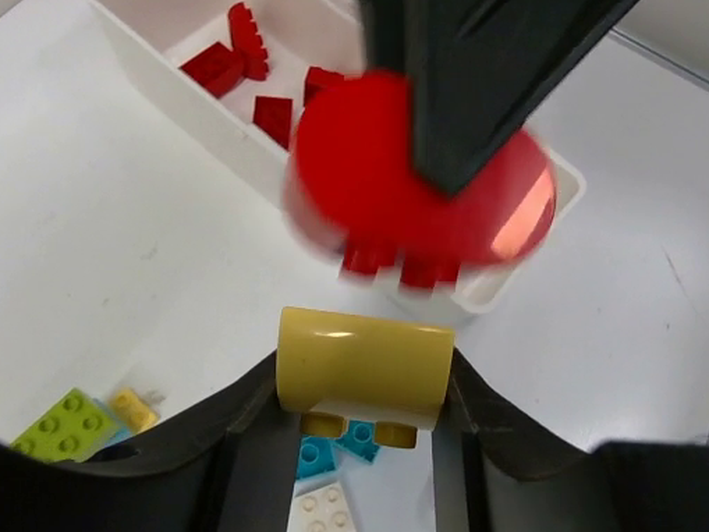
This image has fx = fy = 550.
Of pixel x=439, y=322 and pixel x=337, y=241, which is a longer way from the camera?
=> pixel x=439, y=322
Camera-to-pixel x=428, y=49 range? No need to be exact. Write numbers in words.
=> twelve centimetres
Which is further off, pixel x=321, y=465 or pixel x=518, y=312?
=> pixel x=518, y=312
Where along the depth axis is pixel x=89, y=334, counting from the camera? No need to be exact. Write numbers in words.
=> forty centimetres
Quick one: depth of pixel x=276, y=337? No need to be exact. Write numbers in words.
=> forty-one centimetres
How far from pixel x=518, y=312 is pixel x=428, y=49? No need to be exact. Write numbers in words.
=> thirty-five centimetres
